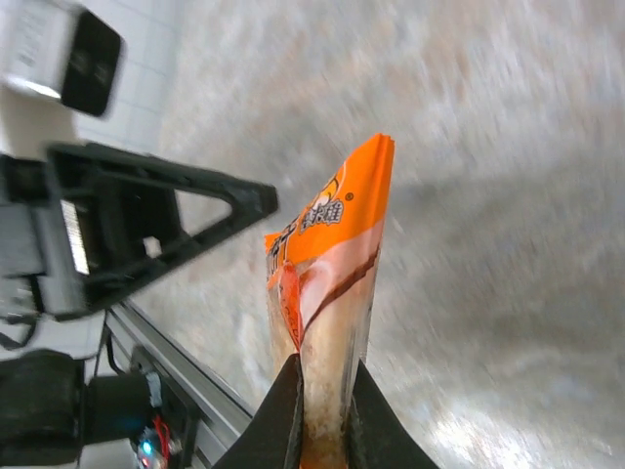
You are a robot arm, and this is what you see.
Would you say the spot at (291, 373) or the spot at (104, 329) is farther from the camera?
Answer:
That's the spot at (104, 329).
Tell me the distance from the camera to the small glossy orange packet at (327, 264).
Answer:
73 millimetres.
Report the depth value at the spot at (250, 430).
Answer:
It's 60 millimetres away.
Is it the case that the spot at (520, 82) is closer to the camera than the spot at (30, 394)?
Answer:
yes
